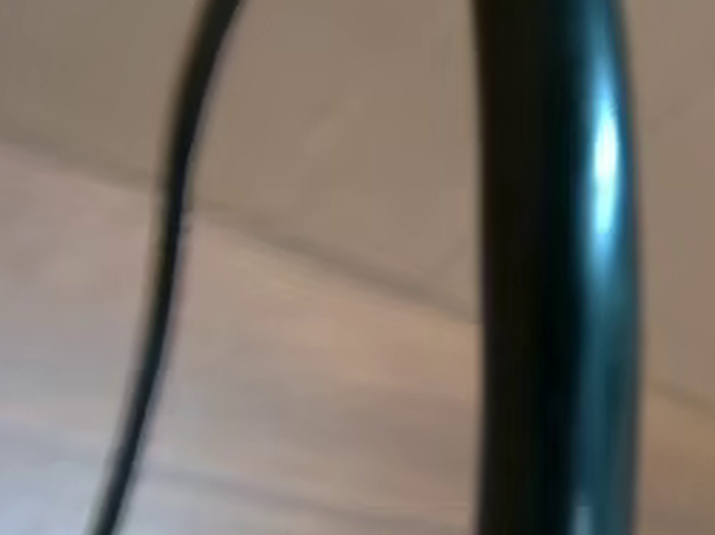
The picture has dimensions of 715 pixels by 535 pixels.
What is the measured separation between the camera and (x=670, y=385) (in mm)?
760

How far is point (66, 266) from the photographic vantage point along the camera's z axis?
21.11 inches

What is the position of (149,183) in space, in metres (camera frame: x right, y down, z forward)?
(-0.120, -0.050, 0.583)

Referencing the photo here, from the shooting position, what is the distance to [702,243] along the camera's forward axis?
1.906 feet

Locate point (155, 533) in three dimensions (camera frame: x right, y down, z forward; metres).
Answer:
(-0.102, 0.138, 0.499)

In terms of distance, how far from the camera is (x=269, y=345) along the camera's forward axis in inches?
22.88

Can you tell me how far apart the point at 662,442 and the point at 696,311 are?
142 mm

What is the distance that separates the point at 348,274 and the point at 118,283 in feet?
0.51

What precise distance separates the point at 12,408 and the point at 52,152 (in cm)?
15.2

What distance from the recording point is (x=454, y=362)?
653 mm

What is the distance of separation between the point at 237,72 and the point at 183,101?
0.04 metres

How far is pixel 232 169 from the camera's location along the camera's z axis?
0.57 m

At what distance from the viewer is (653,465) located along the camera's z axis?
0.72 metres

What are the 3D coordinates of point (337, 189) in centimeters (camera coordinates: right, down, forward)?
(-0.9, -4.7, 57.2)

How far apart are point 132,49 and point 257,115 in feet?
0.23

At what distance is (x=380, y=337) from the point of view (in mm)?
629

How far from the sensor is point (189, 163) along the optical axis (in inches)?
22.28
